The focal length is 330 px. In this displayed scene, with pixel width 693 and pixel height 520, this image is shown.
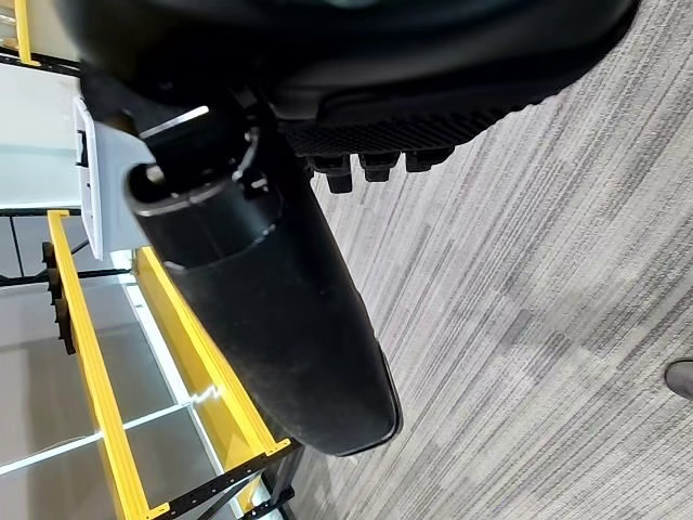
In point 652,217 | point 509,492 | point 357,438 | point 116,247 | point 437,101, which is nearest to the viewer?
point 437,101

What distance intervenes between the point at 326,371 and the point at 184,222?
0.149 ft

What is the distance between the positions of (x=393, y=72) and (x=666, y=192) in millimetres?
634

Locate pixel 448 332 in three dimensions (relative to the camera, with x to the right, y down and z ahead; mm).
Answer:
(239, 140, 748)

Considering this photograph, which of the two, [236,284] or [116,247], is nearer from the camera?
[236,284]

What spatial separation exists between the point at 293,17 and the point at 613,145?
654 mm

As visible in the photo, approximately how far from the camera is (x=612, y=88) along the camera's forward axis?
504 millimetres

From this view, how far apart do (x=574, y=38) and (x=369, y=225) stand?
2.729 ft

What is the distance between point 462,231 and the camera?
0.693m

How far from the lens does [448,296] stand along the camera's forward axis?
736 mm

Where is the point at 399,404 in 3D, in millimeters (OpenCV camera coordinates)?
(17, 43, 104)

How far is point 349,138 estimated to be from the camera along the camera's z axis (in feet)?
0.219

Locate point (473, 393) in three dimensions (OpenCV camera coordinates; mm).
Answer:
(288, 274, 729)

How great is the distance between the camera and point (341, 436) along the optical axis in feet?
0.296

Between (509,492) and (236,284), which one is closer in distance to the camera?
(236,284)

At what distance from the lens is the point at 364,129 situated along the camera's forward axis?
6.4 centimetres

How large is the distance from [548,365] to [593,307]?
137 millimetres

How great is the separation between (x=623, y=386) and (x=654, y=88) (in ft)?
1.528

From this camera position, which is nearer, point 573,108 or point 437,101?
point 437,101

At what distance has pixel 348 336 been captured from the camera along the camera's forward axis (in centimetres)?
7.9

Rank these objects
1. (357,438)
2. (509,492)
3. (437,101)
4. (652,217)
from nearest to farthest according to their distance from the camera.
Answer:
(437,101), (357,438), (652,217), (509,492)

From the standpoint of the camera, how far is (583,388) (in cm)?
58.5

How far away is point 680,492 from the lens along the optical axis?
512 mm
